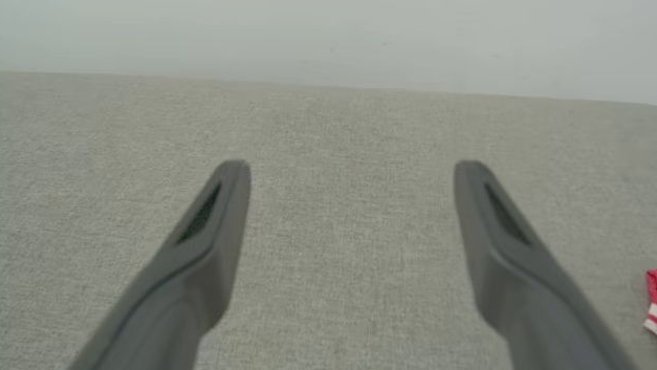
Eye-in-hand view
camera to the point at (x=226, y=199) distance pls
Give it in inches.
3.7 in.
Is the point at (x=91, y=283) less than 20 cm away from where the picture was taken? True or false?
False.
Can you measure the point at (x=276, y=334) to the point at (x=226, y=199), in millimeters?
181 mm.
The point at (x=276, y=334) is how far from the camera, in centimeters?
26.1 cm.
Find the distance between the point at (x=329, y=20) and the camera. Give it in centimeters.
63.7 cm.
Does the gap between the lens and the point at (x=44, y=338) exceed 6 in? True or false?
True.
